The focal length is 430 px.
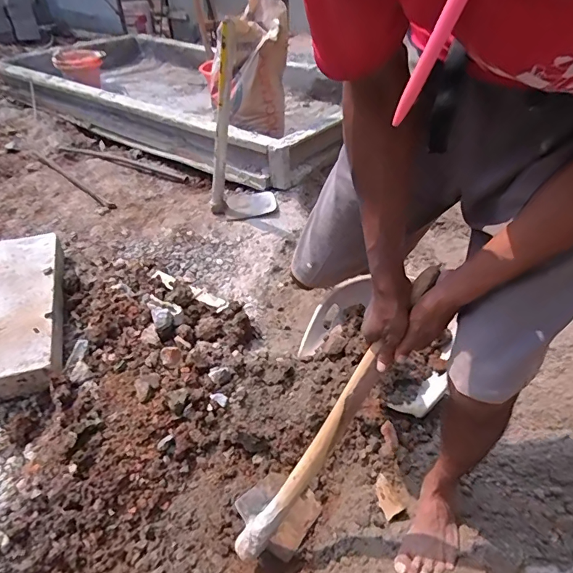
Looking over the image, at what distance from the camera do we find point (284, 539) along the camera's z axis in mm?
966

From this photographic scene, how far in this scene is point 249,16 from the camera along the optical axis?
73.96 inches

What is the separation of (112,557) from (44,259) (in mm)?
921

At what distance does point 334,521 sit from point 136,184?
1.657 m

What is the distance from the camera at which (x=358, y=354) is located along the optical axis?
116.0cm

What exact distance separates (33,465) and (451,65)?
3.955ft

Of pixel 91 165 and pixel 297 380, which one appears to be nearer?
pixel 297 380

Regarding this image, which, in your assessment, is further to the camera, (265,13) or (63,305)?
(265,13)

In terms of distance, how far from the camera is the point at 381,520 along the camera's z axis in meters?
0.878

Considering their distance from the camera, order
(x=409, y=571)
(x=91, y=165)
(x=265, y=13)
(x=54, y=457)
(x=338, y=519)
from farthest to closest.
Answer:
(x=91, y=165), (x=265, y=13), (x=54, y=457), (x=338, y=519), (x=409, y=571)

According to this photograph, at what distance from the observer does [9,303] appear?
128.3cm

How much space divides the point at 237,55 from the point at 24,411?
4.919 feet

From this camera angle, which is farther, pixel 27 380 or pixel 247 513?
pixel 27 380

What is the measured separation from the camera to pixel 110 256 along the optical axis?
1.589 meters

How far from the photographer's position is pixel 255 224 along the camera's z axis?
1.644m

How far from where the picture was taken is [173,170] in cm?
209.8

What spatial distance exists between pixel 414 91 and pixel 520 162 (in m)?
0.366

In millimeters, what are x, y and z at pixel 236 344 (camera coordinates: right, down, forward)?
(-143, 167, 1240)

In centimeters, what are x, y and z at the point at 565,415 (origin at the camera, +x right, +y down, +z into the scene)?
(63.4, 29.2, 97.5)

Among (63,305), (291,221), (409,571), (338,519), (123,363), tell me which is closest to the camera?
(409,571)

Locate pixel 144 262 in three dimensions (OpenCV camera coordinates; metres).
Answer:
(-0.505, -0.087, 1.526)

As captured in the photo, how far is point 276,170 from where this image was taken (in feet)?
5.721

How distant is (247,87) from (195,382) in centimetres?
127.6
